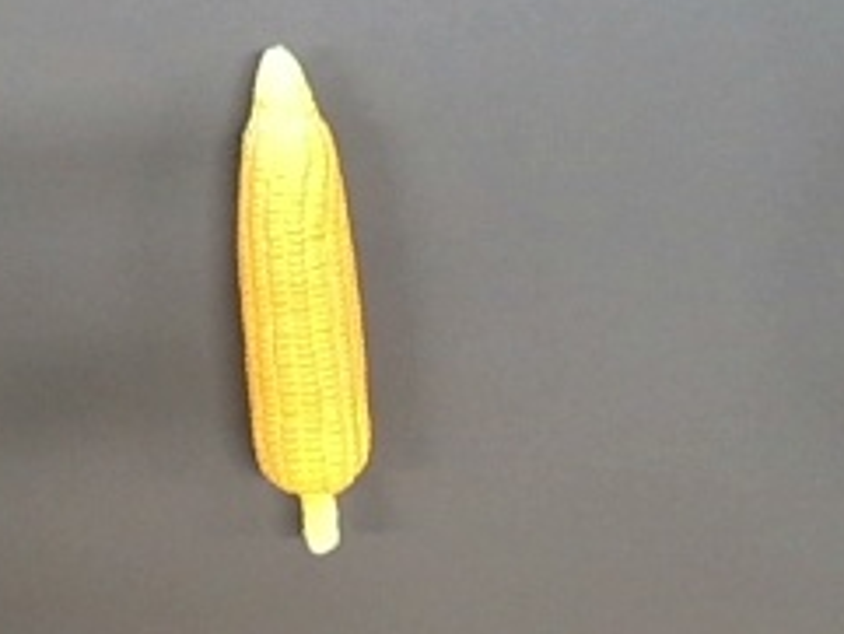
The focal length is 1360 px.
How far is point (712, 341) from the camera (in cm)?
57.2
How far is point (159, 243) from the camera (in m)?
0.578
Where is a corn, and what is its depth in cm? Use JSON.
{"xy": [302, 334], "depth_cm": 54.3}
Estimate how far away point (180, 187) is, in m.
0.571
